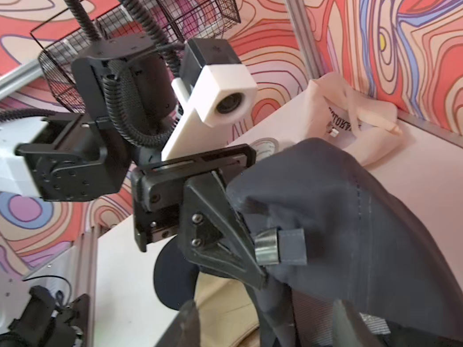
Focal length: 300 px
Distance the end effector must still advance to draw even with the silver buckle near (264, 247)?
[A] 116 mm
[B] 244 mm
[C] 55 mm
[C] 55 mm

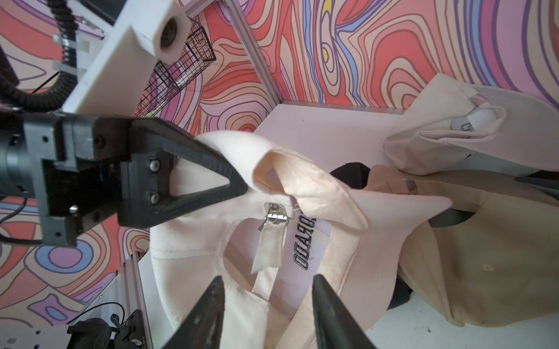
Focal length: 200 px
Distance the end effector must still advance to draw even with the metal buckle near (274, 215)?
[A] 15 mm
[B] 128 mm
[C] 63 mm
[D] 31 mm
[C] 63 mm

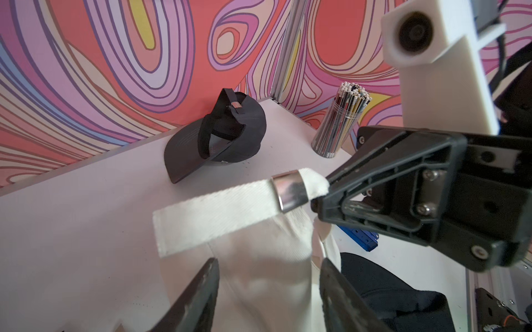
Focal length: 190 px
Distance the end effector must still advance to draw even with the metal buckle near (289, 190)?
19 mm.

